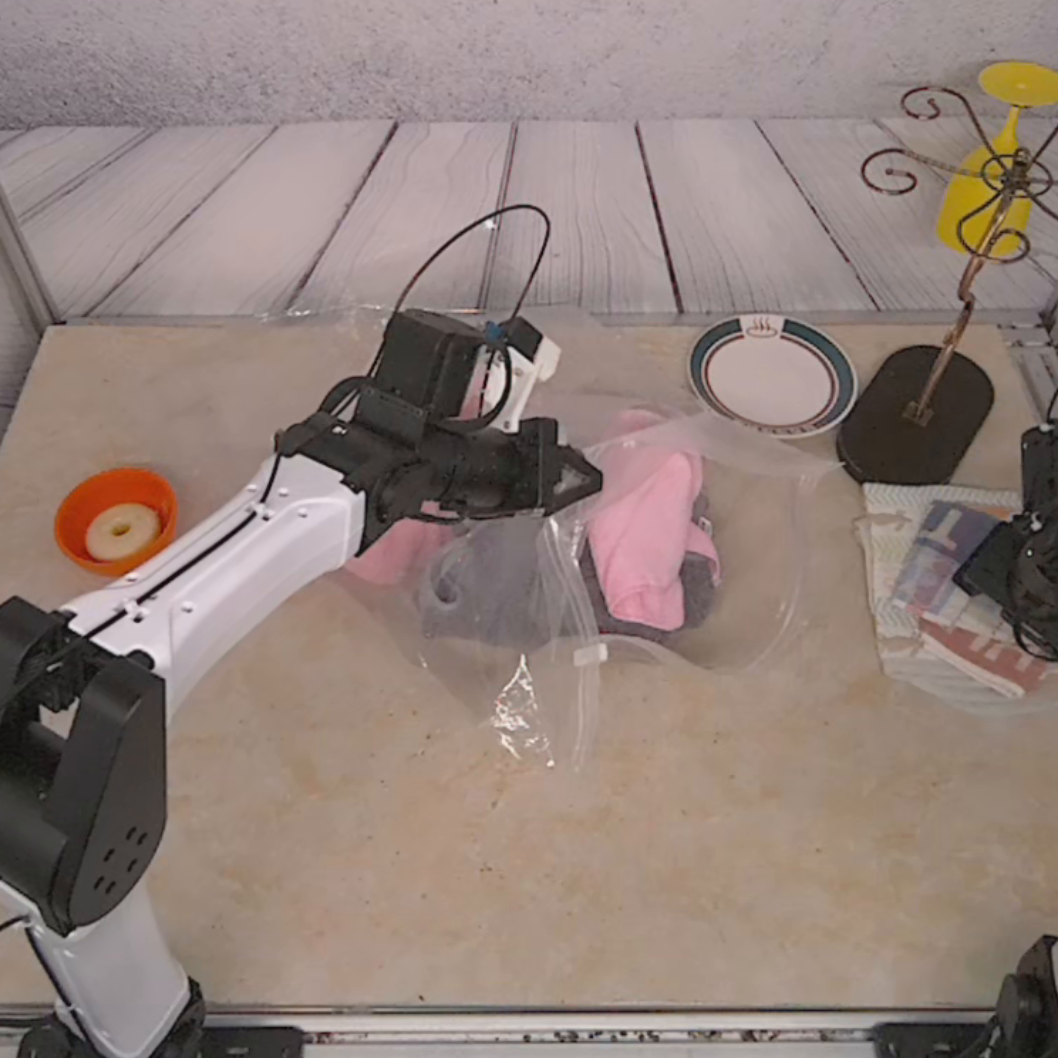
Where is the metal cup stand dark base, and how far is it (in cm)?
(936, 401), 111.1 cm
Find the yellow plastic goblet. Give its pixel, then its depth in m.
(987, 201), 0.891 m
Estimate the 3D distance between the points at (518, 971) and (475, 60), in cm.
79.0
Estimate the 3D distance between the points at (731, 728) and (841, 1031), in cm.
23.2
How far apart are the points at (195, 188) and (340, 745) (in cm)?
59.6
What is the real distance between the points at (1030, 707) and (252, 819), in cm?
66.3
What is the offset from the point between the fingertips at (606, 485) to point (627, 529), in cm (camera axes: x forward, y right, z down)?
5.7, 2.4, 4.1
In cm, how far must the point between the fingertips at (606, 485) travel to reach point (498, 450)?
12.0
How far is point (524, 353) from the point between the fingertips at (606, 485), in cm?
12.7
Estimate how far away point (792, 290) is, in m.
1.254
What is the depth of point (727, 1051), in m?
0.768
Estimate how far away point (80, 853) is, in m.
0.460
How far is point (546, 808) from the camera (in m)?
0.878
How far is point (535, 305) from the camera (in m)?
1.259
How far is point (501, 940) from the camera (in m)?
0.814
